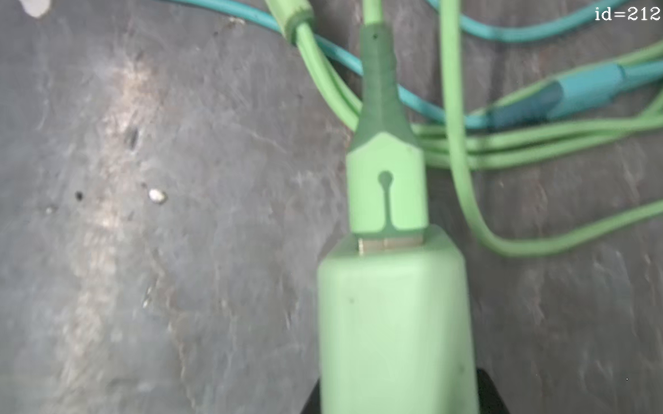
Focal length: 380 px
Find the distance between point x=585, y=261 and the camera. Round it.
11 cm.
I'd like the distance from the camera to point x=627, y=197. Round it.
11 cm.
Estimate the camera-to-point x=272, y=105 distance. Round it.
11 cm.
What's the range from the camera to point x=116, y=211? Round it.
11 cm.
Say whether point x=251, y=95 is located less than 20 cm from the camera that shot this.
Yes.
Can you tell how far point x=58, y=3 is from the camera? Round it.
11 cm.
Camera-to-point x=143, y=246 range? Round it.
11 cm.
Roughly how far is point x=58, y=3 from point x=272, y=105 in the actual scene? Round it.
6 cm.
